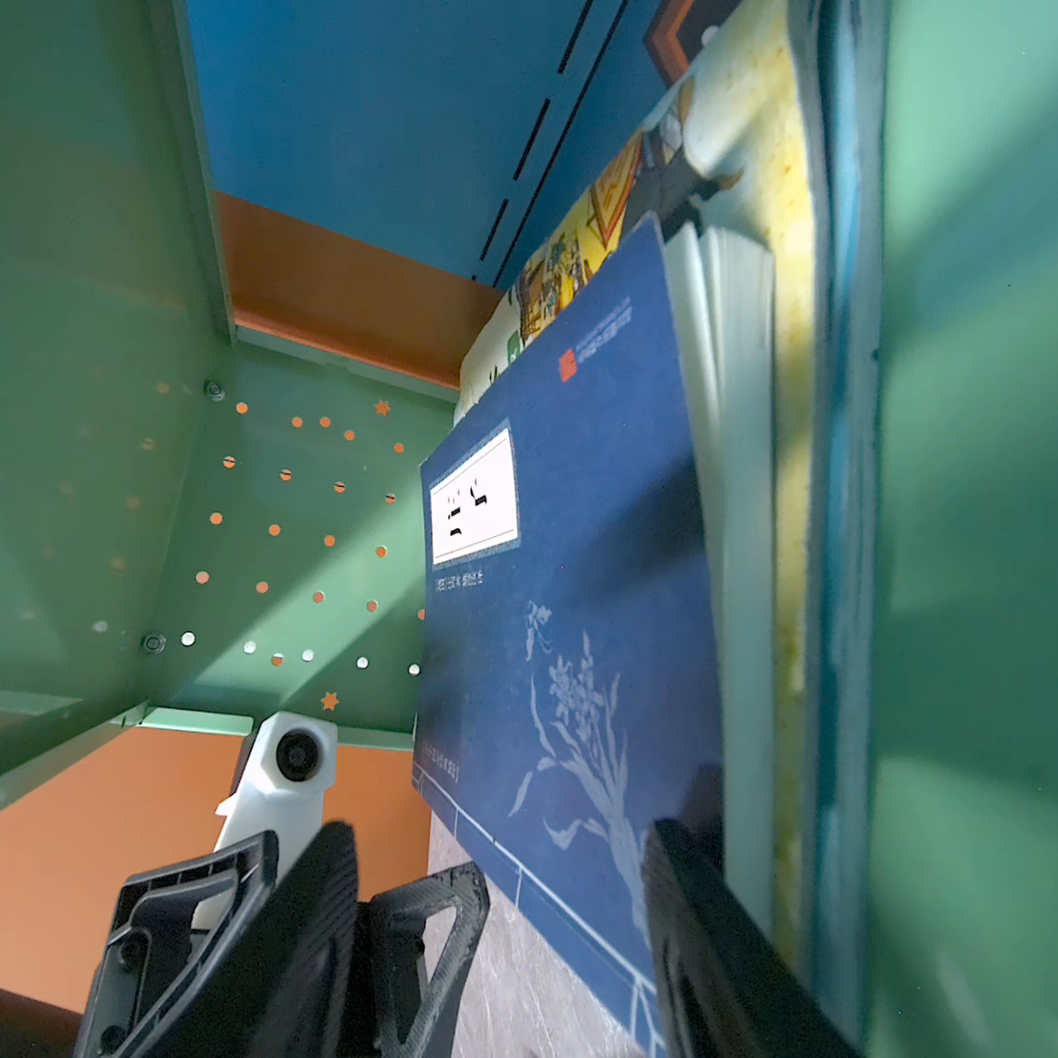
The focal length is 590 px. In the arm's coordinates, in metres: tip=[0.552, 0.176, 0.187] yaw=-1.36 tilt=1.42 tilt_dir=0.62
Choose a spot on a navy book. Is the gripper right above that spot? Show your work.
Navy book: pixel (568, 677)
Where the gripper would land: (636, 861)
Error right in the picture ≈ -0.012 m
Error up in the picture ≈ 0.035 m
Picture right, in the arm's axes = (cos(yaw), sin(yaw)) = (cos(-1.36), sin(-1.36)) = (0.209, -0.978)
Picture up, in the arm's axes = (-sin(yaw), cos(yaw)) = (0.978, 0.209)
Move = error right * picture right + error up * picture up = -0.012 * (0.209, -0.978) + 0.035 * (0.978, 0.209) = (0.032, 0.019) m
Goal = tip + move = (0.552, 0.176) + (0.032, 0.019) = (0.584, 0.195) m
Length of the move = sqrt(0.032^2 + 0.019^2) = 0.037 m
Lined up (within 0.02 m)? 0.037 >= 0.02, so no
